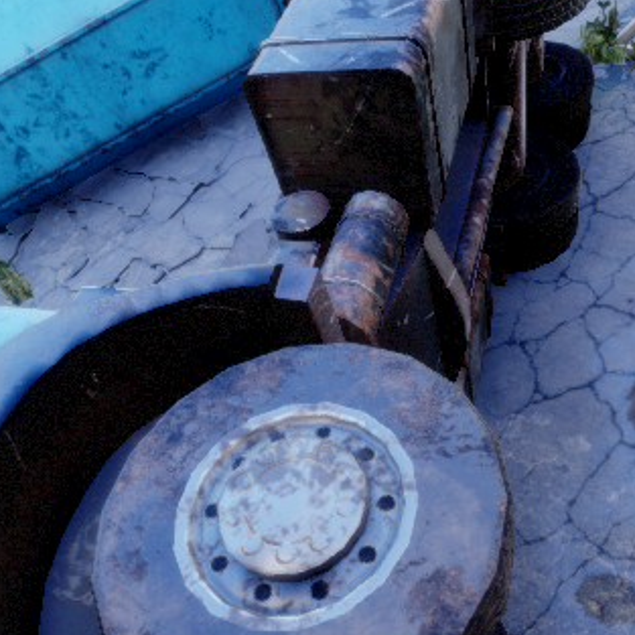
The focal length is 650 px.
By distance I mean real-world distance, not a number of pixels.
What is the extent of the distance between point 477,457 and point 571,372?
3.57m

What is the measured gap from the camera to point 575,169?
576 centimetres

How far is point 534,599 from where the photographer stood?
391cm

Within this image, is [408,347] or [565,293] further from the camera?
[565,293]

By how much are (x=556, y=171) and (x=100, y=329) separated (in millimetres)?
4641

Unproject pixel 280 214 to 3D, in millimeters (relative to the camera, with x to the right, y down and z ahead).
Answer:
(-155, -481, 3449)

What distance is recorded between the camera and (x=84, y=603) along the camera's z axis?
7.51 feet

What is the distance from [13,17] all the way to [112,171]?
7.94 feet

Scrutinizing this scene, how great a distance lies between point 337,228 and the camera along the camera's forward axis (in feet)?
10.9

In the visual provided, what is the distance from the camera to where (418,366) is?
2117 millimetres

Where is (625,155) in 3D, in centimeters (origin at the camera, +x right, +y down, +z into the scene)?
(312, -159, 651)

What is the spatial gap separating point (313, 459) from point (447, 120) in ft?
7.61

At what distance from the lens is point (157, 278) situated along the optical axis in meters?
8.55

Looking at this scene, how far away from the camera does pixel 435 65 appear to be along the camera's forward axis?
329 centimetres

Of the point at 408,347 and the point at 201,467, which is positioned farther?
the point at 408,347

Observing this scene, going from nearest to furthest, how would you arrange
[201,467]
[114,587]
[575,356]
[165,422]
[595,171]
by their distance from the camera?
[114,587]
[201,467]
[165,422]
[575,356]
[595,171]

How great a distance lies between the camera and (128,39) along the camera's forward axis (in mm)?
9497

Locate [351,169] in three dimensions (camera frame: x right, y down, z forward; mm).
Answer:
(200, -707, 3443)

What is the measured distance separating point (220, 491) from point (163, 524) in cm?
19

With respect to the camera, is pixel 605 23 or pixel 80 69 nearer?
pixel 605 23

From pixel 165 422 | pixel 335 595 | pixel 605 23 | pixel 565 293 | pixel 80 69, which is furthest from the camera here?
pixel 80 69

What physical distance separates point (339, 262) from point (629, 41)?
662cm

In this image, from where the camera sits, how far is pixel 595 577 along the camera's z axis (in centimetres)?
384
